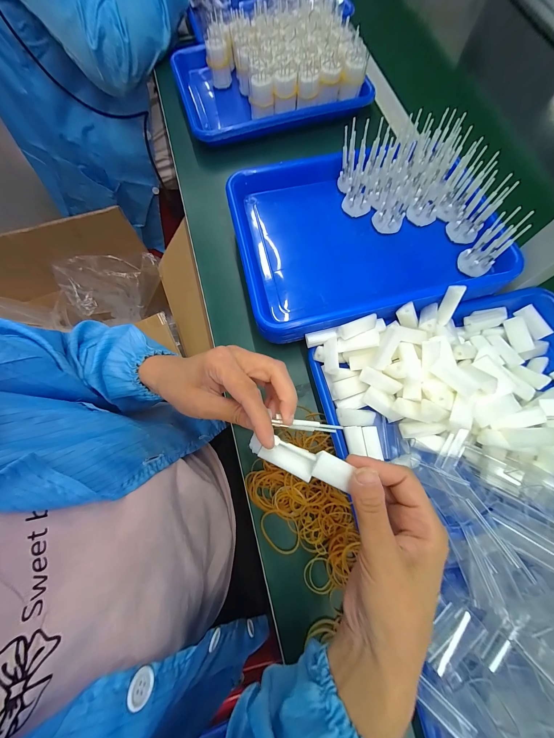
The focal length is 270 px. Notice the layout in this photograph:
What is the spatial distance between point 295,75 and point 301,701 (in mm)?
746

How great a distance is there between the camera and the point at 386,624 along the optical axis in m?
0.154

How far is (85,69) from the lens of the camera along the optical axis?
539 millimetres

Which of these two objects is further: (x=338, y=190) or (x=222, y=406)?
(x=338, y=190)

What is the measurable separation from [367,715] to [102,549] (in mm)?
198

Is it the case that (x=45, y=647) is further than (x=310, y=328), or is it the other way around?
(x=310, y=328)

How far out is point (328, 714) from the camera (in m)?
0.167

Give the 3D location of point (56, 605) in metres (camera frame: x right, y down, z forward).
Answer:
(-0.137, 0.147, 0.165)

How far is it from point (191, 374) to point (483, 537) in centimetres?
32.3

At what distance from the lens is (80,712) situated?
0.505ft

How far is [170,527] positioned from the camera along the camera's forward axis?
25.9 centimetres

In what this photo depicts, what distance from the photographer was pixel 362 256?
1.216ft

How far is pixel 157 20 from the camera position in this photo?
1.738 ft

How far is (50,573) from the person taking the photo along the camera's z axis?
0.170m

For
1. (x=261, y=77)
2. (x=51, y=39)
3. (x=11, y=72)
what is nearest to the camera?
(x=261, y=77)

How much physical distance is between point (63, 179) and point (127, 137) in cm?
26.8

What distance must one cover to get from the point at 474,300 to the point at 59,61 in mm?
958

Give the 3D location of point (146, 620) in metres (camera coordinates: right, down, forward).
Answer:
(-0.102, 0.197, 0.208)

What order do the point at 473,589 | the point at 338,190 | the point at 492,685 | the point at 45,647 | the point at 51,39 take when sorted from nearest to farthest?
the point at 45,647 → the point at 492,685 → the point at 473,589 → the point at 338,190 → the point at 51,39

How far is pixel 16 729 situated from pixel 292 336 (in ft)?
1.088

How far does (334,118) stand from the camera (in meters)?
0.479

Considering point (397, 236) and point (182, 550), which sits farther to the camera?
point (397, 236)

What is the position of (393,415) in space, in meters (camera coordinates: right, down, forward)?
(0.131, 0.052, 0.300)
